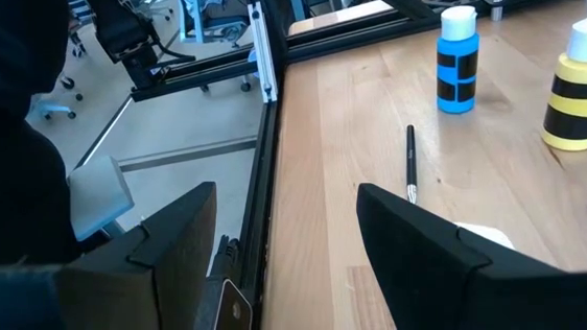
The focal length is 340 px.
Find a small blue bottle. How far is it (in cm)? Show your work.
Location: (456, 61)
Opposite edges: (458, 6), (458, 113)
Size in pixels = 113 - 6 = 107 px
Real size ≈ 10.1 cm
Distance = focal length · real size / size in pixels = 340 · 10.1 / 107 = 32.1 cm
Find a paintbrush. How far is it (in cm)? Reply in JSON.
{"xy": [409, 163], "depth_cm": 30.2}
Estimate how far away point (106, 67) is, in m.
3.810
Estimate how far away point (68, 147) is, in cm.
249.8
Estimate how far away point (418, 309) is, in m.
0.074
